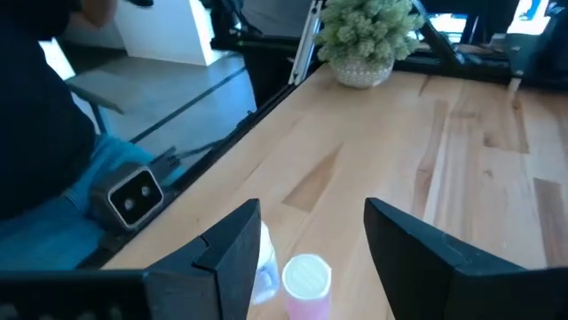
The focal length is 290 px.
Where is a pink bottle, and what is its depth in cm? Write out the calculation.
Pixel: (306, 272)
Opposite edges: (284, 287), (330, 287)
Size in the image = 330 − 284 = 46 px
Actual size ≈ 2.4 cm
Distance from the camera = focal length × actual size ÷ size in the image = 290 × 2.4 ÷ 46 = 15.1 cm
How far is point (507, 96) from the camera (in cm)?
40.7
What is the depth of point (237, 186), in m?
0.30
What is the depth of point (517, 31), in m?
0.45
